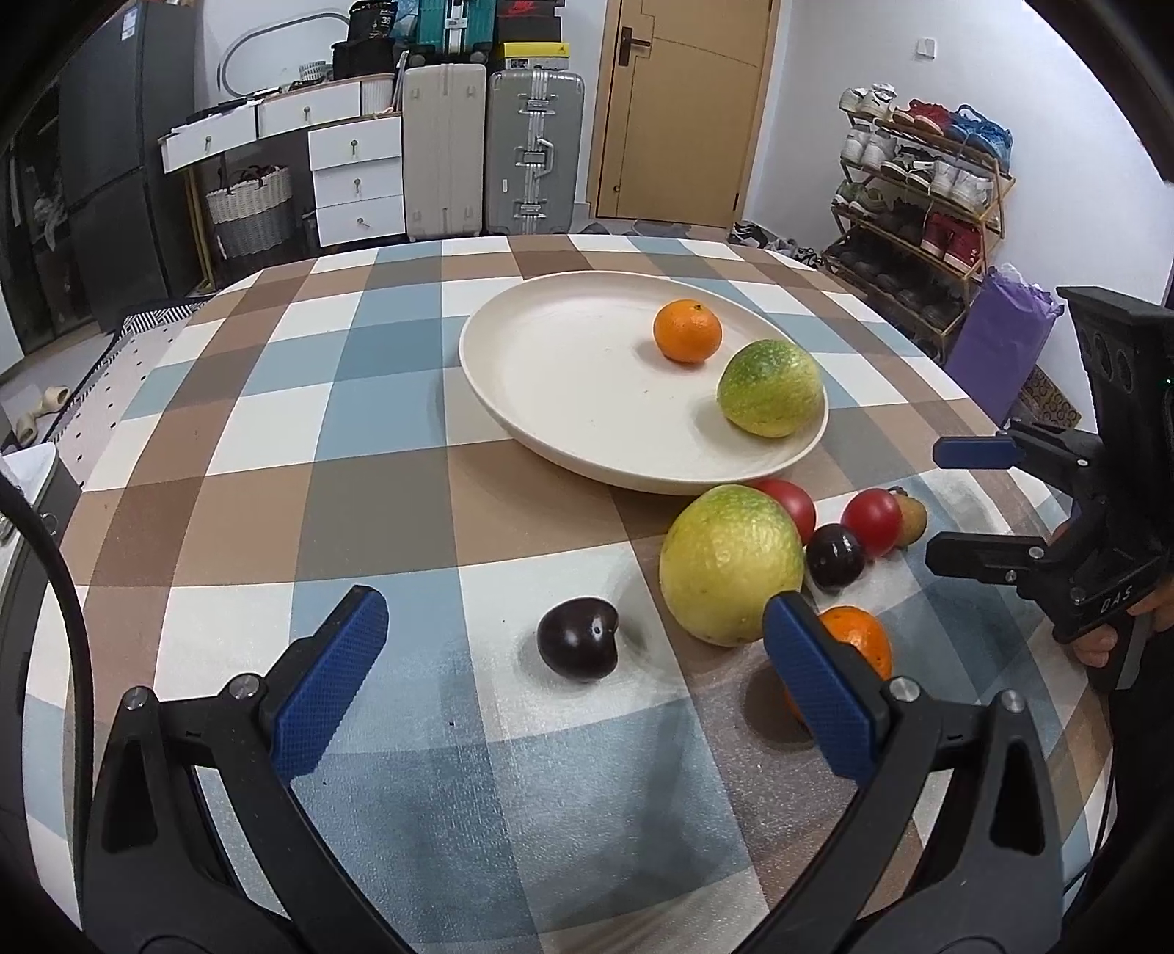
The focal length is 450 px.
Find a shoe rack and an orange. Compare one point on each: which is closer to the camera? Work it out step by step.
Shoe rack: pixel (915, 194), depth ≈ 105.1 cm
Orange: pixel (687, 332), depth ≈ 24.2 cm
Compare the depths: 24.2 < 105.1
Closer to the camera: orange
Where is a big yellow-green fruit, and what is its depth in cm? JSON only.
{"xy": [731, 551], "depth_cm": 11.9}
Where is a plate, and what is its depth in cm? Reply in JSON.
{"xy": [560, 356], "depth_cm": 25.6}
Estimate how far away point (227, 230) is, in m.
1.15
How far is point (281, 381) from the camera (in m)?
0.23
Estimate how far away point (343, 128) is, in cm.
109.8
